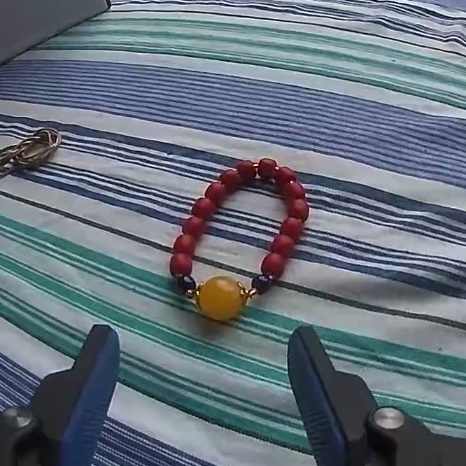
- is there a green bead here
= No
